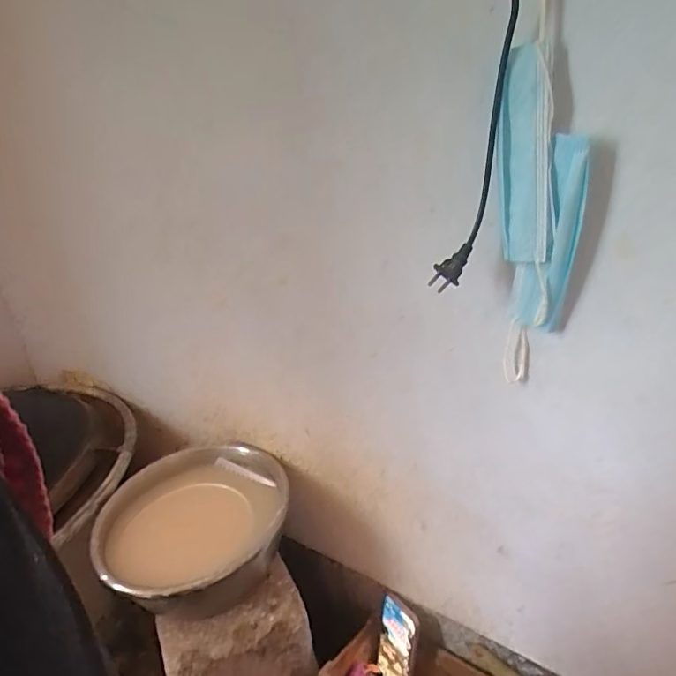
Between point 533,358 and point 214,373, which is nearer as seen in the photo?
point 533,358

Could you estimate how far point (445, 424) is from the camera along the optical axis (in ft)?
1.977

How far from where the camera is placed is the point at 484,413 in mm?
556

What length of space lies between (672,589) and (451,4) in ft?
1.873

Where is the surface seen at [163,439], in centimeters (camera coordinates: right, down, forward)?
(-38.5, 22.5, 108.7)

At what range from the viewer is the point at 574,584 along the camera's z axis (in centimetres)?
56.6

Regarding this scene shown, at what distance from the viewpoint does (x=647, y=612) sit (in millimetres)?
526

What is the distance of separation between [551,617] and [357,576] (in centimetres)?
33.9

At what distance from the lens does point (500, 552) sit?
0.620 meters

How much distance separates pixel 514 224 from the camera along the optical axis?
1.434 feet

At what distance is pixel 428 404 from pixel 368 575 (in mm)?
400

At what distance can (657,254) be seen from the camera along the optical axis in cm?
39.2

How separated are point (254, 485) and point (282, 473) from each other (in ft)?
0.202

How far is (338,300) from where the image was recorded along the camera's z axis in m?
0.640

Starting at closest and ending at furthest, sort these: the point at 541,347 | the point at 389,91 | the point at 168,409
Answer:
the point at 389,91 → the point at 541,347 → the point at 168,409

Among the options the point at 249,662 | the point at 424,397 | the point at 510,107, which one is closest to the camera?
the point at 510,107

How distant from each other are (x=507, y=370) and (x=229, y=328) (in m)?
0.450

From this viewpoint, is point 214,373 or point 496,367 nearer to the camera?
point 496,367

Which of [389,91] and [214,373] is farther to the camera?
[214,373]

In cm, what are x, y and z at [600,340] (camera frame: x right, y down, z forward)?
(23.6, 0.2, 44.3)

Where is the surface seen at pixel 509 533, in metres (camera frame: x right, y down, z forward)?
(0.209, 0.238, 0.600)

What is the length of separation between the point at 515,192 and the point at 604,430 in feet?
0.800

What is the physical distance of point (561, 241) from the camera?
1.378ft
